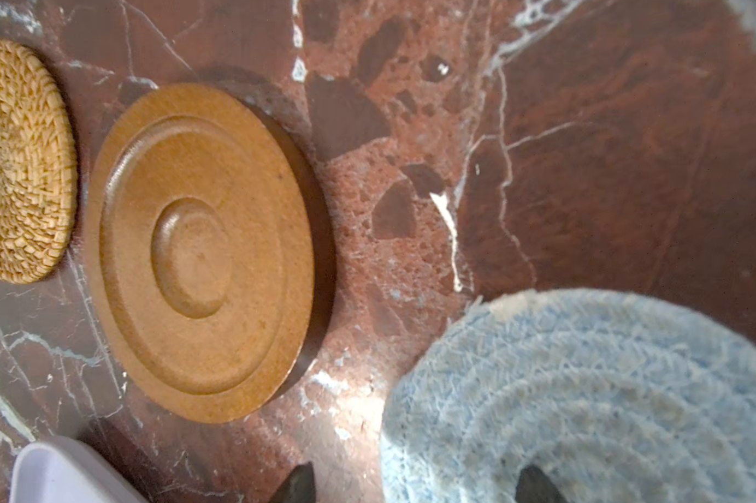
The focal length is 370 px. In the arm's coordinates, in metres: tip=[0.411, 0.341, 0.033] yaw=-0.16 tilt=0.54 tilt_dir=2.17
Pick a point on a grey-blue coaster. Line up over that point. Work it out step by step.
Grey-blue coaster: at (638, 440)
Spot straight below the gripper: (424, 453)
Error right in the image ≈ 0.053 m
Error up in the image ≈ 0.015 m
Image right, in the arm's axes = (cos(yaw), sin(yaw)) = (cos(-0.16), sin(-0.16)) = (0.987, -0.159)
Image up, in the arm's axes = (-sin(yaw), cos(yaw)) = (0.159, 0.987)
Move = error right * image right + error up * image up = 0.053 * (0.987, -0.159) + 0.015 * (0.159, 0.987) = (0.055, 0.006) m
Target = tip + move = (0.411, 0.341) + (0.055, 0.006) = (0.466, 0.347) m
Length of the move = sqrt(0.055^2 + 0.006^2) = 0.055 m
Lined up before moving (within 0.02 m)? 0.055 >= 0.02, so no
